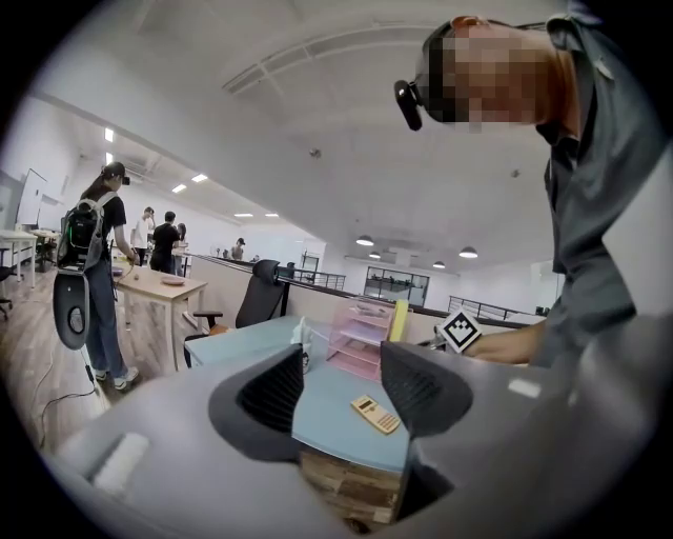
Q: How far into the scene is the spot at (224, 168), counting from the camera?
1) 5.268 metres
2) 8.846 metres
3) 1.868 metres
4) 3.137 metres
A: 3
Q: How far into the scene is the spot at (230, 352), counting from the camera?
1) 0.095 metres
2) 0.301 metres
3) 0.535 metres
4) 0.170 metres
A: 3
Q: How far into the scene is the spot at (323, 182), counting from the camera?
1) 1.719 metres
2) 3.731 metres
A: 2
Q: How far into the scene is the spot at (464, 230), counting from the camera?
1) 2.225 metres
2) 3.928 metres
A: 2
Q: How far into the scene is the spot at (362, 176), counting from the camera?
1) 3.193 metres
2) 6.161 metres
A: 1
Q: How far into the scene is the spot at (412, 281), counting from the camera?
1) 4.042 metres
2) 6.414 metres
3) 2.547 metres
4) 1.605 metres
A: 2
